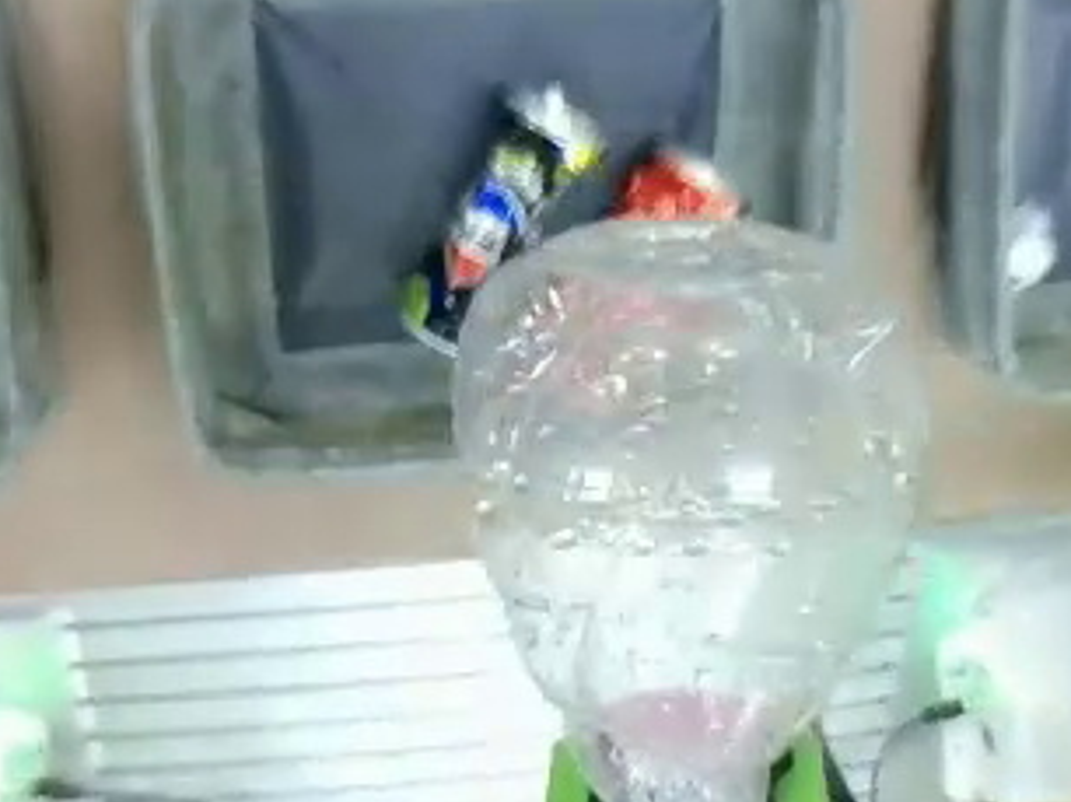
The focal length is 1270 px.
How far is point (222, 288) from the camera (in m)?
0.552
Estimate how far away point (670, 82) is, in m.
0.555
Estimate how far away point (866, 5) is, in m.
0.560
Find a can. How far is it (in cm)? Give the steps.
Pixel: (547, 141)
Endpoints: (406, 320), (571, 103)
Span in pixels = √((571 - 406)² + (320 - 103)²) = 273 px
Actual span ≈ 11.8 cm
Depth = focal length × actual span / span in pixels = 1270 × 11.8 / 273 = 54.9 cm
